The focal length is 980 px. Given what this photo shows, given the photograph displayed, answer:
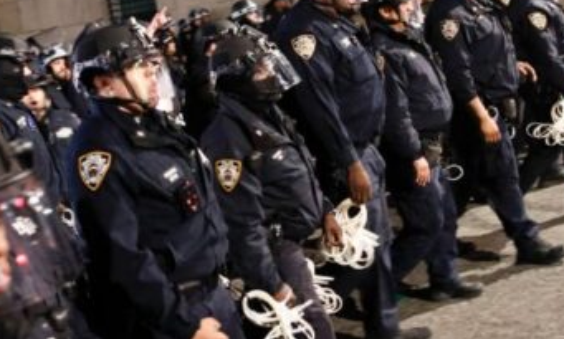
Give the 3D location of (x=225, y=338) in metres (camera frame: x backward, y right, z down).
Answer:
(-3.64, -0.21, 0.62)

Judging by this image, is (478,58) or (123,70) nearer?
(123,70)

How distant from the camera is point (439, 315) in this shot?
6.09 m

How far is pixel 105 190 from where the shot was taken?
12.0 ft

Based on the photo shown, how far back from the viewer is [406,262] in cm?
616

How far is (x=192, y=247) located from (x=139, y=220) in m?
0.22

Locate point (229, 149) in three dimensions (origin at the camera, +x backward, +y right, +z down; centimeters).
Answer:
(-451, -24, -9)

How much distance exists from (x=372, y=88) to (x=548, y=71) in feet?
7.11

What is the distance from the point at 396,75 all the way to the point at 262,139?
6.27ft

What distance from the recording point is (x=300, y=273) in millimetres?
4643

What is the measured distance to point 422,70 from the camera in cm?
632

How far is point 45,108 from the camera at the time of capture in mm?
8362

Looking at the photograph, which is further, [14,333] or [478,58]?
[478,58]

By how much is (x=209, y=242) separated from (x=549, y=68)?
4.33 m

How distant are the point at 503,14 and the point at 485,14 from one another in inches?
37.2

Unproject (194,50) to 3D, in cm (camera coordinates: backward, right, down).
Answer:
(-628, -56, -77)

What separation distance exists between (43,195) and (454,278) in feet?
14.4

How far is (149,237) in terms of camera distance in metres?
3.72

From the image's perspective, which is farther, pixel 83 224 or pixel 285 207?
pixel 285 207

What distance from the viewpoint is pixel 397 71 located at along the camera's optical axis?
630cm

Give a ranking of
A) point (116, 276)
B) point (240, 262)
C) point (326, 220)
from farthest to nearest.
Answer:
point (326, 220)
point (240, 262)
point (116, 276)

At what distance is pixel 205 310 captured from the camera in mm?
3729

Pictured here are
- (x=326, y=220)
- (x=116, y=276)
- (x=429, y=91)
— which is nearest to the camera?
(x=116, y=276)
